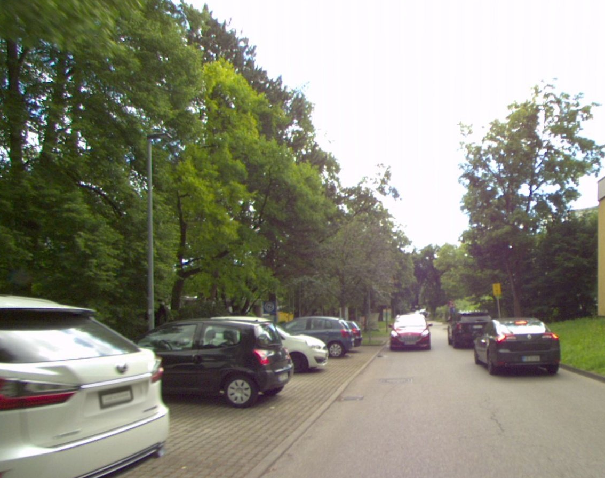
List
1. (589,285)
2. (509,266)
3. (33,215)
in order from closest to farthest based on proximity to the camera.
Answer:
(33,215), (589,285), (509,266)

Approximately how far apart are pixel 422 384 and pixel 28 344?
9159mm

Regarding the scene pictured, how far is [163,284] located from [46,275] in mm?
3373

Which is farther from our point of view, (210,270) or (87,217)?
(210,270)

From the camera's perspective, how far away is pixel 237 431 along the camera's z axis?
7.11 metres

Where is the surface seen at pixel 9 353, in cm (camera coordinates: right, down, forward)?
(-179, 76, 348)

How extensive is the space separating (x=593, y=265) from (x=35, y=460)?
29.2 metres

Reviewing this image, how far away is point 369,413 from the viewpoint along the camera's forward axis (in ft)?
27.1

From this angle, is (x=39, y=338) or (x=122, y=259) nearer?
(x=39, y=338)

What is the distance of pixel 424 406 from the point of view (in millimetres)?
8206

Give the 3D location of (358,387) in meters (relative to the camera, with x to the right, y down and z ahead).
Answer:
(1.38, 3.53, 11.25)

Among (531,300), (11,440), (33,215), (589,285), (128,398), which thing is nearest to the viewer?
(11,440)

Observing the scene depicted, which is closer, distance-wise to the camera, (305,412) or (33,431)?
(33,431)

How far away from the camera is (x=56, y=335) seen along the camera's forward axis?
3.88m

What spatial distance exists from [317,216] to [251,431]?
19129 mm

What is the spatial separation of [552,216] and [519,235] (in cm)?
425

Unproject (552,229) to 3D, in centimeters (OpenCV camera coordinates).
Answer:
(1413, -74, 2551)

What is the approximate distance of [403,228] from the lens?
6893 centimetres

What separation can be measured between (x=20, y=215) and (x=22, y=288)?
222 cm

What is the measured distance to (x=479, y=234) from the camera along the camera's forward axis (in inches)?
1077

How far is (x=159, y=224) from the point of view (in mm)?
18544

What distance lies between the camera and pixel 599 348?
1155 centimetres

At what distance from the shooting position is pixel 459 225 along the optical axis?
34049 millimetres
